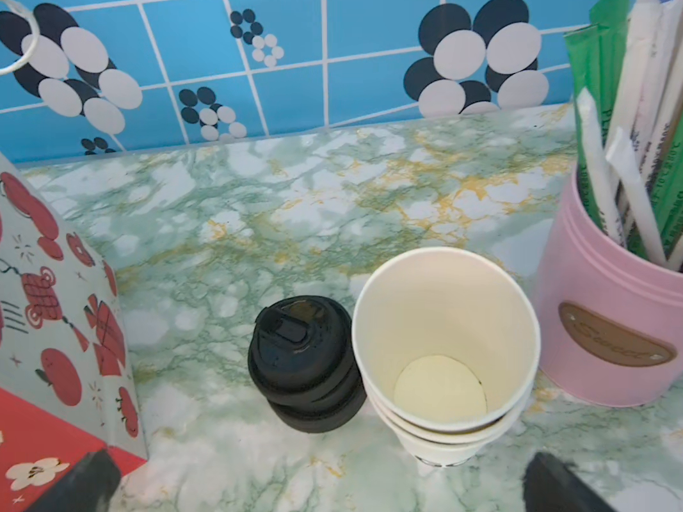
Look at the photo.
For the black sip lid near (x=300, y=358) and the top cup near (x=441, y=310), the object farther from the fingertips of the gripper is the black sip lid.
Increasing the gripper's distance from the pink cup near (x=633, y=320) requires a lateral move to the left.
